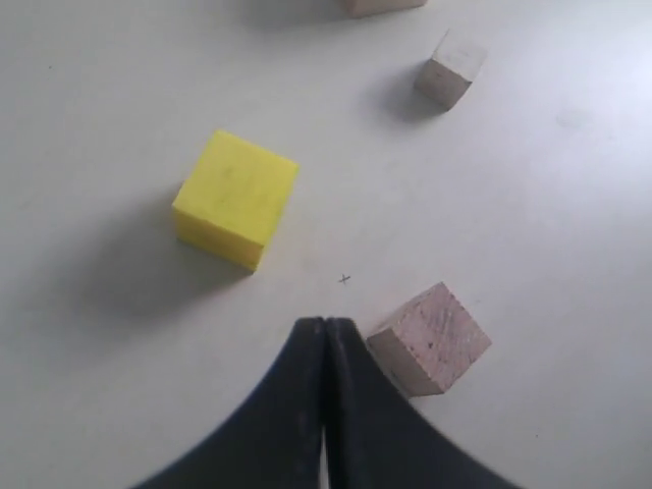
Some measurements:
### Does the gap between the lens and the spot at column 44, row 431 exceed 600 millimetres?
no

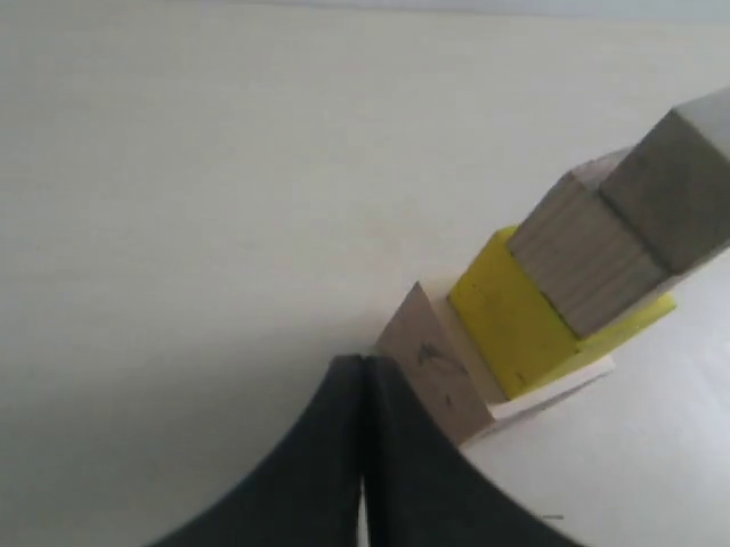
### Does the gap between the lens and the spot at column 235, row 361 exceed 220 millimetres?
yes

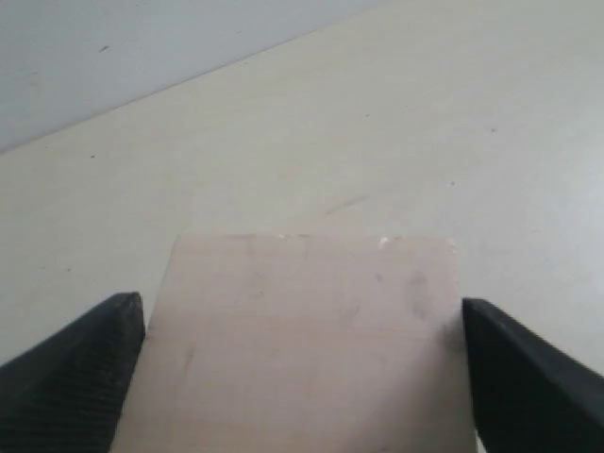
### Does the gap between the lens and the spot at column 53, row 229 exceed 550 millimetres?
no

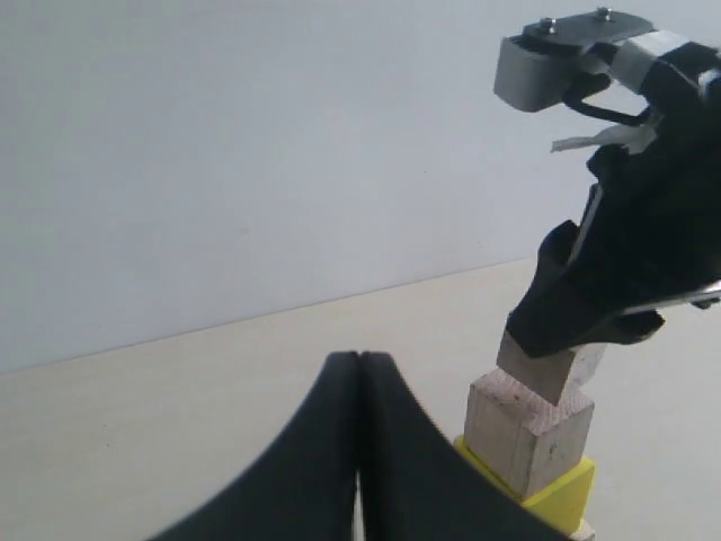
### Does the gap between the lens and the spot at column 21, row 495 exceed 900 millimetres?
no

